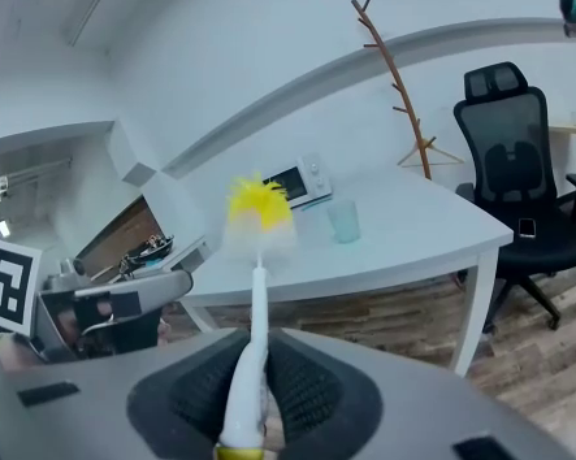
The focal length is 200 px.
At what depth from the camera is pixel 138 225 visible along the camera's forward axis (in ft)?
7.145

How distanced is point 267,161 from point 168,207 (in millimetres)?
1077

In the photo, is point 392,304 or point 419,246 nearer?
point 419,246

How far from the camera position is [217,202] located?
164.6cm

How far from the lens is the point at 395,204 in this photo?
63.0 centimetres

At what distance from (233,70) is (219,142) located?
55.3 centimetres

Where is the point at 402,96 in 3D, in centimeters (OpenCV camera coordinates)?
(62.9, -69.9, 88.0)

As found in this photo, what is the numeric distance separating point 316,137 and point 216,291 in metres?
1.190

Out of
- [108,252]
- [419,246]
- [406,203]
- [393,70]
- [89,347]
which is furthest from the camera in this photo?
[108,252]

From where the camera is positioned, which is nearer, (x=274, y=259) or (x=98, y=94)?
(x=274, y=259)

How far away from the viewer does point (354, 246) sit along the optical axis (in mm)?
496

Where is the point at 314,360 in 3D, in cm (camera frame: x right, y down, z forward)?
(1.2, 5.1, 7.0)

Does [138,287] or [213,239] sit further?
[213,239]

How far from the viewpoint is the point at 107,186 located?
1945 millimetres

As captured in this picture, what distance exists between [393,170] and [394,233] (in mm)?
750

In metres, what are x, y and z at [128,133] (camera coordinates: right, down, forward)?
(-1.440, -0.917, 1.343)

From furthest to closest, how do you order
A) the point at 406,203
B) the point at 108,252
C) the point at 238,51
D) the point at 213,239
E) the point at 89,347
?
the point at 108,252 > the point at 213,239 > the point at 238,51 > the point at 406,203 > the point at 89,347

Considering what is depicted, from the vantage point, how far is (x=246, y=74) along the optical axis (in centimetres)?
110.9

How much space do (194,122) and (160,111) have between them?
40.6 centimetres

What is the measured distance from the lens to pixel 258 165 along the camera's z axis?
1449 mm

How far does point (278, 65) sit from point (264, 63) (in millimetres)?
102

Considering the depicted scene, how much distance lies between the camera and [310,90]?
3.874ft

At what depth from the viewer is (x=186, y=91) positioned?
1.223m
